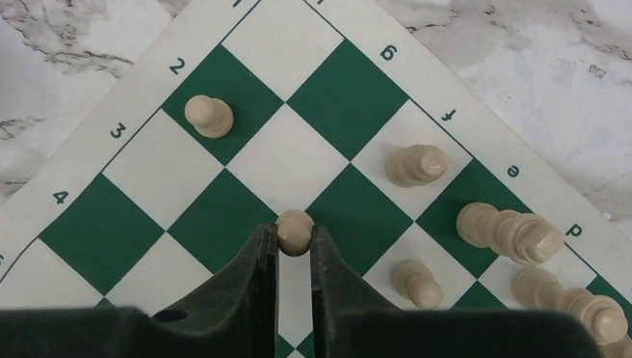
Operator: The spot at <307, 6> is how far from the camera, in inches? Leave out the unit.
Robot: 7.0
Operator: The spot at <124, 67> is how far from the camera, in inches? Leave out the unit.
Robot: 7.0
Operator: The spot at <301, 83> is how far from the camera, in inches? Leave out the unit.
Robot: 7.0
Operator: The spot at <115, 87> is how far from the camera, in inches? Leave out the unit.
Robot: 6.9
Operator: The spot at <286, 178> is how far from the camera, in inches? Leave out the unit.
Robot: 7.0
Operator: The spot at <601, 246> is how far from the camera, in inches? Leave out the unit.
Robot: 7.1
